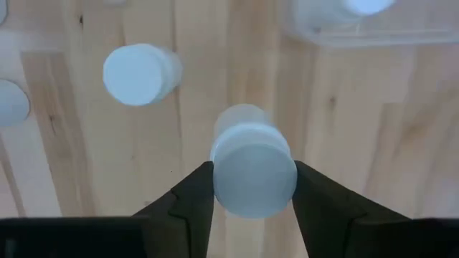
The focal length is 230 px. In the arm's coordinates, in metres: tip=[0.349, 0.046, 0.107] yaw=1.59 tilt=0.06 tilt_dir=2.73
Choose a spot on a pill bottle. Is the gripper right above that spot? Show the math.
Pill bottle: at (252, 175)
Where the gripper would land: (251, 171)
Offset right in the image ≈ -0.002 m
Offset up in the image ≈ 0.005 m
Image right, in the arm's axes = (cos(yaw), sin(yaw)) = (cos(1.59), sin(1.59)) = (-0.019, 1.000)
Image up, in the arm's axes = (-sin(yaw), cos(yaw)) = (-1.000, -0.019)
Move = offset right × image right + offset up × image up = -0.002 × (-0.019, 1.000) + 0.005 × (-1.000, -0.019) = (-0.005, -0.002) m
Target = tip + move = (0.349, 0.046) + (-0.005, -0.002) = (0.344, 0.044) m
Length of the move = √((-0.005)² + (-0.002)²) = 0.005 m
Lined up (within 0.02 m)? 0.005 < 0.02, so yes
